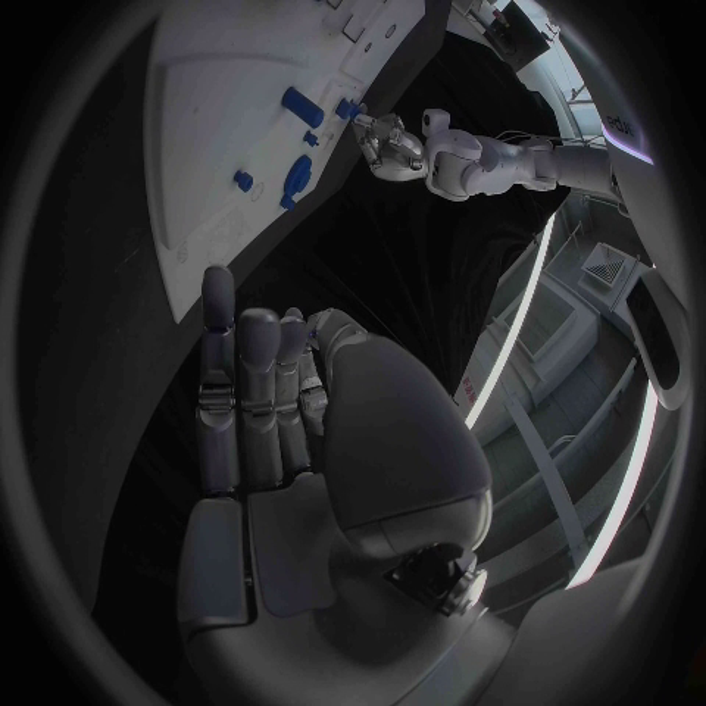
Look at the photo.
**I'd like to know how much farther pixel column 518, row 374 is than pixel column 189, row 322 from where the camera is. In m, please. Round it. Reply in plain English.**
The additional distance from the camera to pixel column 518, row 374, beyond pixel column 189, row 322, is 1.6 metres.

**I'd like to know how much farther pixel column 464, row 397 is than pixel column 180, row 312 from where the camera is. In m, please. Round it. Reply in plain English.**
The additional distance from the camera to pixel column 464, row 397, beyond pixel column 180, row 312, is 2.3 metres.

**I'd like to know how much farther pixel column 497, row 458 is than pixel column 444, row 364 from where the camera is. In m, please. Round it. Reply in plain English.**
The additional distance from the camera to pixel column 497, row 458, beyond pixel column 444, row 364, is 0.7 metres.

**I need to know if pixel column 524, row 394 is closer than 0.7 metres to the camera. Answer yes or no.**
No.

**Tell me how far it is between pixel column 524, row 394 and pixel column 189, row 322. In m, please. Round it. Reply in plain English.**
Measured point to point, pixel column 524, row 394 and pixel column 189, row 322 are 2.6 metres apart.

